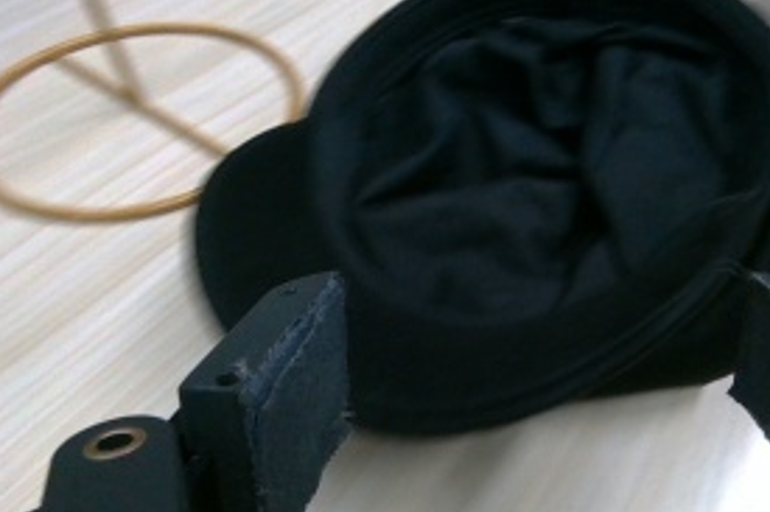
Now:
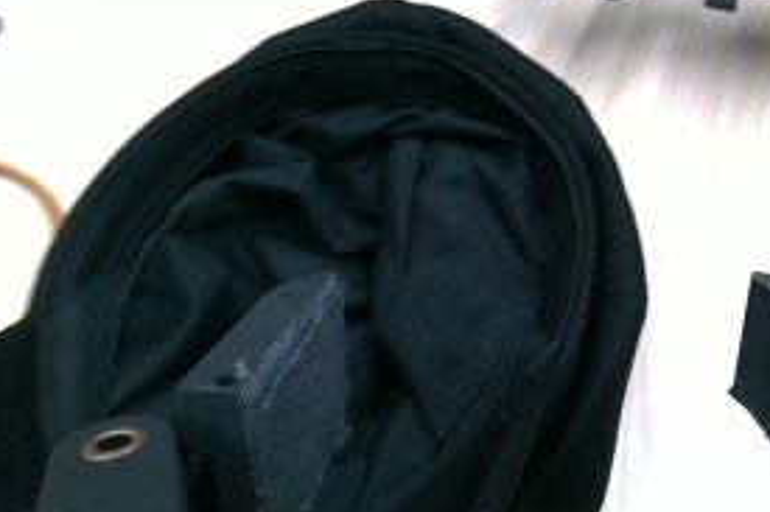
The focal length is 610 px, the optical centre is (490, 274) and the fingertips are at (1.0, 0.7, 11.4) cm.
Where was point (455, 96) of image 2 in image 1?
[660, 17]
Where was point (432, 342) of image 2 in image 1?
[633, 195]
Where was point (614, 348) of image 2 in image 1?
out of view
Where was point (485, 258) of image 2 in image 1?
[682, 140]
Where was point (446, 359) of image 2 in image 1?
[645, 208]
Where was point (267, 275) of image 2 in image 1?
[484, 134]
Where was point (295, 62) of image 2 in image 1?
out of view
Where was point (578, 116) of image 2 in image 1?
out of view
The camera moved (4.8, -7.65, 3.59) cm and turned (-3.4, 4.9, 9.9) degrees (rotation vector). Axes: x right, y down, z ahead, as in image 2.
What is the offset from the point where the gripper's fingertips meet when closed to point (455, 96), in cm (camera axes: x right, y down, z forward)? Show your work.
Same point in image 1: (660, 17)
Lens distortion: small
Without the rotation = (660, 17) rotated by (3.4, -4.9, -9.9) degrees = (559, -43)
Shift in y = -43 - 96 = -139 px
Pixels from centre = -43 - 274 = -317 px
Depth = (focal length × move down - pixels from centre × move ahead) / shift = (610 × (-7.65) - (-317) × 3.59) / (-139) = (-4666.5 - (-1138.03)) / (-139) = -3528.47 / (-139) = 25.4 cm
Right of the camera = (x - centre x) × depth / focal length = (455 - 490) × 25.4 / 610 = -1.5 cm
Down from the camera = (y - centre y) × depth / focal length = (96 - 274) × 25.4 / 610 = -7.4 cm
Offset = (right, down, depth) - fingertips = (-1.5, -7.4, 25.4) - (1.0, 0.7, 11.4) = (-2.5, -8.1, 14.0) cm
Between the fingers? no
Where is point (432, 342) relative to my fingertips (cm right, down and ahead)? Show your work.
Same point in image 1: (633, 195)
Lens distortion: small
Without the rotation = (633, 195) rotated by (3.4, -4.9, -9.9) degrees = (562, 141)
Shift in y = 141 - 342 = -201 px
Pixels from centre = 141 - 274 = -133 px
Depth = (focal length × move down - pixels from centre × move ahead) / shift = (610 × (-7.65) - (-133) × 3.59) / (-201) = (-4666.5 - (-477.47)) / (-201) = -4189.03 / (-201) = 20.8 cm
Right of the camera = (x - centre x) × depth / focal length = (432 - 490) × 20.8 / 610 = -2.0 cm
Down from the camera = (y - centre y) × depth / focal length = (342 - 274) × 20.8 / 610 = 2.3 cm
Offset = (right, down, depth) - fingertips = (-2.0, 2.3, 20.8) - (1.0, 0.7, 11.4) = (-3.0, 1.6, 9.4) cm
Between the fingers? no
